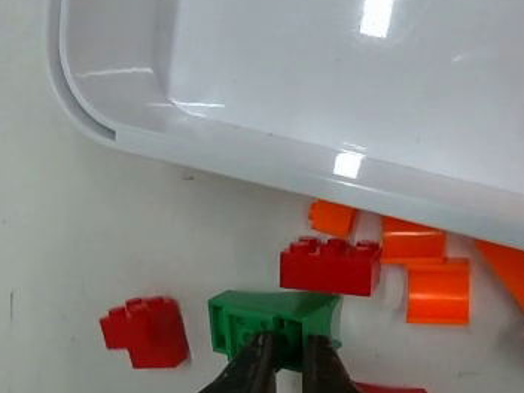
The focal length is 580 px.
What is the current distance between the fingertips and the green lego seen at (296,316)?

0.6 in.

